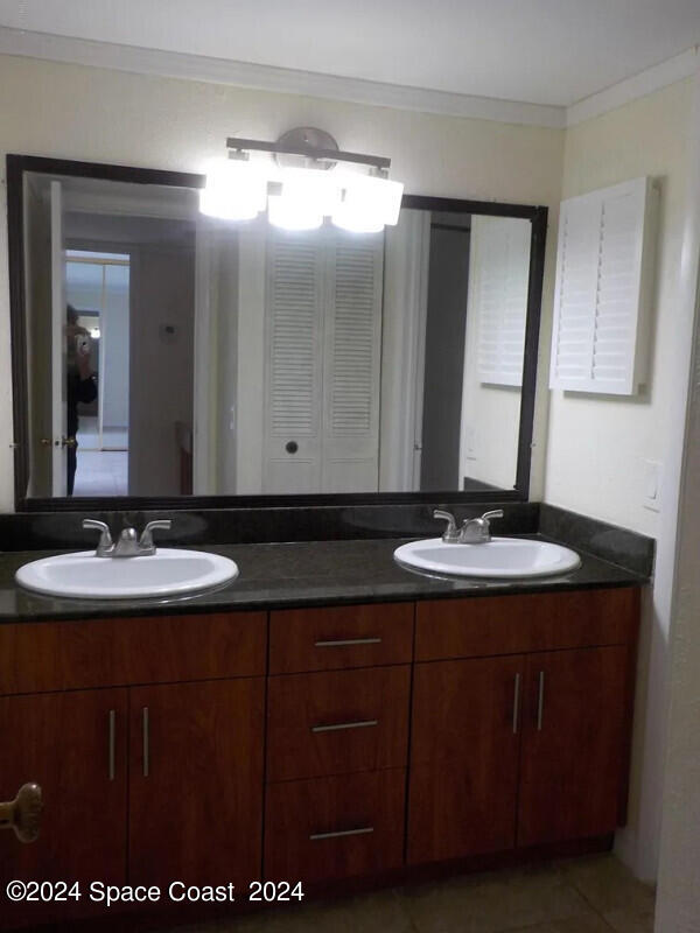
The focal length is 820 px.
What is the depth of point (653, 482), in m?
2.184
